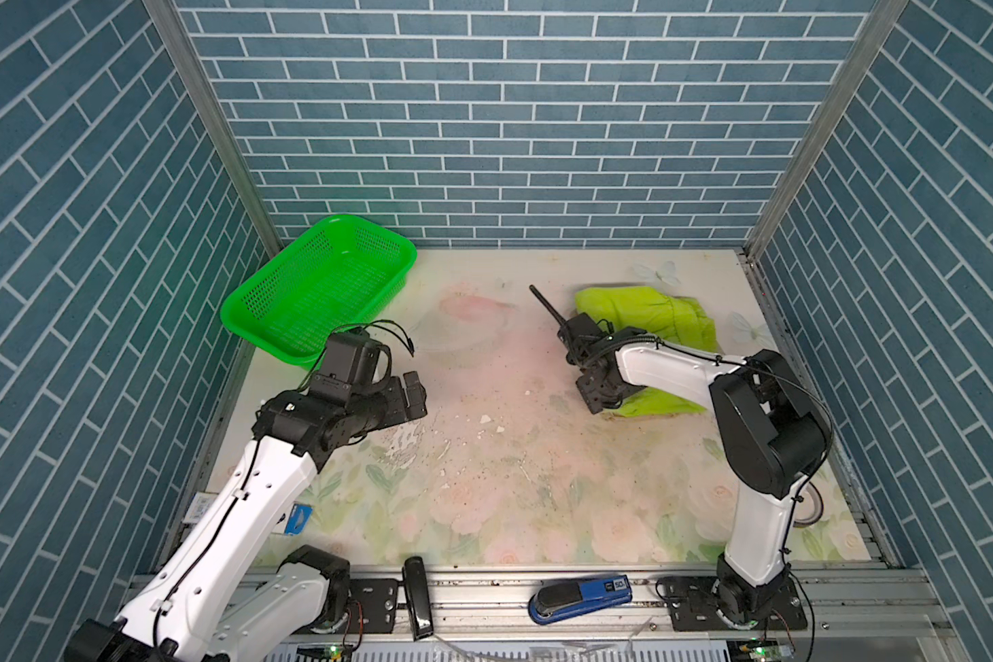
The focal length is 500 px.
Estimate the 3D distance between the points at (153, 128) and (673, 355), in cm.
89.8
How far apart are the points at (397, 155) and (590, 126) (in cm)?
41.4
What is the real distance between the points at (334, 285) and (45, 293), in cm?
58.1
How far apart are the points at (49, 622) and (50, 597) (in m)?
0.034
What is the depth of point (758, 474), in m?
0.518
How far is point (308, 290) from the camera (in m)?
1.161
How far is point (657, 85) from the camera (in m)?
0.963
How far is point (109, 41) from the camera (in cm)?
75.3
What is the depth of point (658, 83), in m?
0.957
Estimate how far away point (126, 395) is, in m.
0.763
